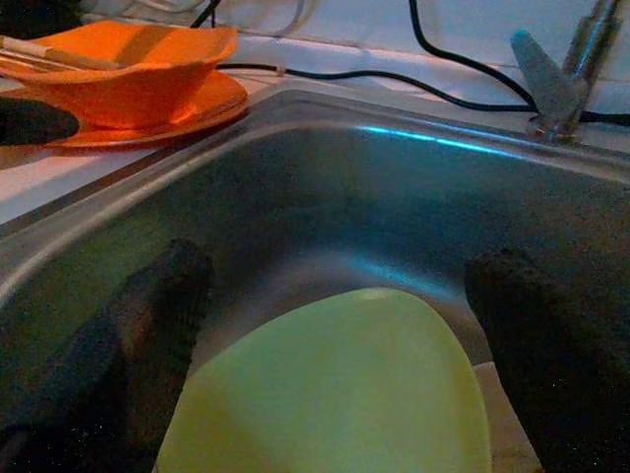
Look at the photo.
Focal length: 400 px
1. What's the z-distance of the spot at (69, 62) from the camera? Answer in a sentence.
From where the picture was taken, the spot at (69, 62) is about 12.5 in away.
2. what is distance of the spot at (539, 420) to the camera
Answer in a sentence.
Looking through the camera, the spot at (539, 420) is about 2.9 in away.
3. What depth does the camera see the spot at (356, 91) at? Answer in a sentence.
Measured from the camera, the spot at (356, 91) is 16.7 in away.
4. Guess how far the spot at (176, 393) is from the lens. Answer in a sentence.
Relative to the camera, the spot at (176, 393) sits at a depth of 3.1 in.
